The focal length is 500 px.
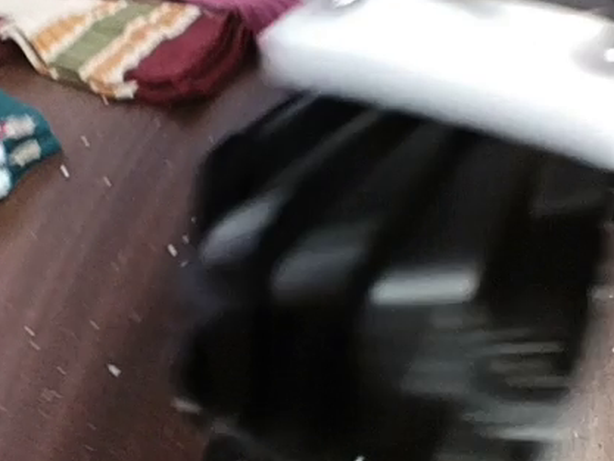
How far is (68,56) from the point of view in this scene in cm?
26.7

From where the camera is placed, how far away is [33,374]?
159mm

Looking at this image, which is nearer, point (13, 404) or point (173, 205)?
point (13, 404)

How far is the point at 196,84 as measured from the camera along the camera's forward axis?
25.0cm

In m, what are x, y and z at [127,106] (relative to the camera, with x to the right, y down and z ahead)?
(-0.098, -0.066, 0.252)

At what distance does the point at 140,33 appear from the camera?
282 millimetres

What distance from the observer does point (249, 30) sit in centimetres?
27.4

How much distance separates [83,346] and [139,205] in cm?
6.9

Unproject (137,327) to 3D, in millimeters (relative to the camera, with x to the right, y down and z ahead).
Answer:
(-63, 35, 174)

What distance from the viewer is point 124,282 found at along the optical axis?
0.18 metres

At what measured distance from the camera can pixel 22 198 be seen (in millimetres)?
210

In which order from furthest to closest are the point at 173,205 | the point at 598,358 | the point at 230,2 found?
the point at 230,2 → the point at 173,205 → the point at 598,358

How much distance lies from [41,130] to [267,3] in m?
0.15

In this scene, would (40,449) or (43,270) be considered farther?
(43,270)

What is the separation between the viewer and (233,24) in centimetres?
27.1

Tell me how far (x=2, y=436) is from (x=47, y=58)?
22.1cm

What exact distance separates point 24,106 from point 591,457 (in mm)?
313

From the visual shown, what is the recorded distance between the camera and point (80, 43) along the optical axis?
0.28m

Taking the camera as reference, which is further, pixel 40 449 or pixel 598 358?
pixel 598 358

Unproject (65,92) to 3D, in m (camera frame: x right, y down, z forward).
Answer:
(-0.143, -0.080, 0.261)

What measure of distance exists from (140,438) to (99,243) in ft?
0.28

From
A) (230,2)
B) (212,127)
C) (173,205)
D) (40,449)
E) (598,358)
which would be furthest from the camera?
(230,2)

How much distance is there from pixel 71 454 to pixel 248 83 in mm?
204
